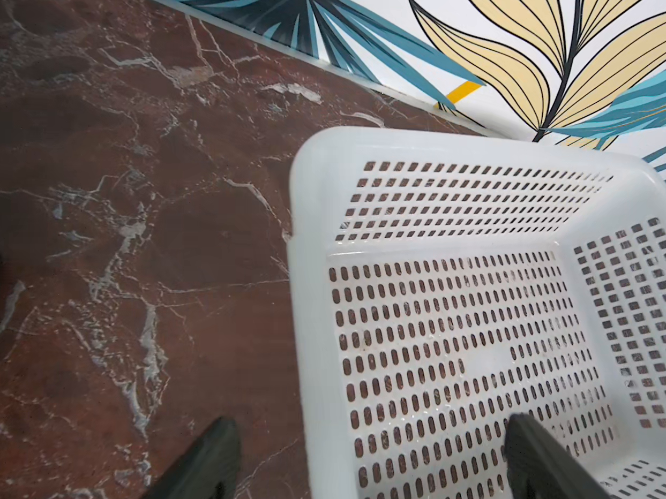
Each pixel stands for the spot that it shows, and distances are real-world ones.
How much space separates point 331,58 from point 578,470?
1.299 feet

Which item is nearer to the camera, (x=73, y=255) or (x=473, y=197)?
(x=73, y=255)

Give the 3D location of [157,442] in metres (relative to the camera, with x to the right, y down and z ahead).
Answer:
(-0.095, 0.099, 0.218)

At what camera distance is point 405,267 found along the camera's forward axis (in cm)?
28.3

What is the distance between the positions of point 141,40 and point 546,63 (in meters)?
0.396

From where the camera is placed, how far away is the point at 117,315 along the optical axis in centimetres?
23.1

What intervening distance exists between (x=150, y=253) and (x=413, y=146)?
0.590 ft

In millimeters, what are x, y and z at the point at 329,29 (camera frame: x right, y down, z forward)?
(-2, -208, 353)

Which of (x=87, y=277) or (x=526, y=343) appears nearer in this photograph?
(x=87, y=277)

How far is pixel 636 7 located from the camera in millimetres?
304

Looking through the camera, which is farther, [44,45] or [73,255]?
[44,45]

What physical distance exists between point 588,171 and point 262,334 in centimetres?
28.6

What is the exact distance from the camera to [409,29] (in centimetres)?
34.5

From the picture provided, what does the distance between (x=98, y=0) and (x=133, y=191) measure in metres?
0.161

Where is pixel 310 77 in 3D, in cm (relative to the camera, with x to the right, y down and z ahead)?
(-2.0, -15.8, 34.8)

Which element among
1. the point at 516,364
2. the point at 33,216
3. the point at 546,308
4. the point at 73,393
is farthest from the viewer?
the point at 546,308

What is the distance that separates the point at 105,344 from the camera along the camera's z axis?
8.86 inches

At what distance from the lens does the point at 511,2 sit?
31.2 centimetres

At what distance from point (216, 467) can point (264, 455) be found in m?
0.162

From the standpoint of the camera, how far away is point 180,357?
235 mm

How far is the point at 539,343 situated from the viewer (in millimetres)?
308

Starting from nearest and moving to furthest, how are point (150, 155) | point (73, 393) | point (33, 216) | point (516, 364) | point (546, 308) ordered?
point (73, 393) < point (33, 216) < point (150, 155) < point (516, 364) < point (546, 308)

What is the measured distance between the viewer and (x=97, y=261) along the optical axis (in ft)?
0.779
